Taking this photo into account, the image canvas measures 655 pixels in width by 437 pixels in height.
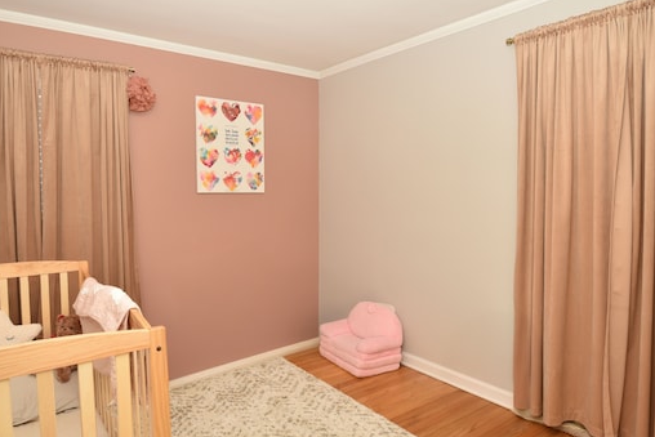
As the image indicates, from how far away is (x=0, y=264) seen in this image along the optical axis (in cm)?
207

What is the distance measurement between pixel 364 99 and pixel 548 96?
4.72 ft

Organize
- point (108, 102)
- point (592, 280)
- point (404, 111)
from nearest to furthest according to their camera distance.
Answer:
1. point (592, 280)
2. point (108, 102)
3. point (404, 111)

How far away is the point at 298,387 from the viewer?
2.90 meters

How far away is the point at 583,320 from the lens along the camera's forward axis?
7.32 feet

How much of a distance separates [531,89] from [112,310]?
233 cm

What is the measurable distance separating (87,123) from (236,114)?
106 centimetres

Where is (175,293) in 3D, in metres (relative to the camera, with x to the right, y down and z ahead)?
(-1.09, 0.54, 3.02)

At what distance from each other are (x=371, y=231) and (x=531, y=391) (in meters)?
1.54

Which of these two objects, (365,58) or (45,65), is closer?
(45,65)

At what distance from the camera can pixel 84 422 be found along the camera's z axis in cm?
109

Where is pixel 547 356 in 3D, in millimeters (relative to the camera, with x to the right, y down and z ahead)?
(1188, 747, 2323)

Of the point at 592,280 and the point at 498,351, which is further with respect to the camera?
the point at 498,351

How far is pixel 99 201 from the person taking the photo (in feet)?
8.55

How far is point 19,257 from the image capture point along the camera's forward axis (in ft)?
7.69

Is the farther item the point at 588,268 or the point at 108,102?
the point at 108,102

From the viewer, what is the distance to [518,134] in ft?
7.95

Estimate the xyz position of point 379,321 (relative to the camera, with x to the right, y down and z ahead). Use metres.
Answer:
(0.39, 0.78, 3.21)

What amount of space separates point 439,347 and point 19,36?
3.27 m

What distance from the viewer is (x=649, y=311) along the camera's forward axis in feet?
6.48

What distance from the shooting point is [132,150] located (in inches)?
110

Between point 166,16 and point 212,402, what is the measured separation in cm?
240

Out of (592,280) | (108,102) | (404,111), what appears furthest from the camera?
(404,111)
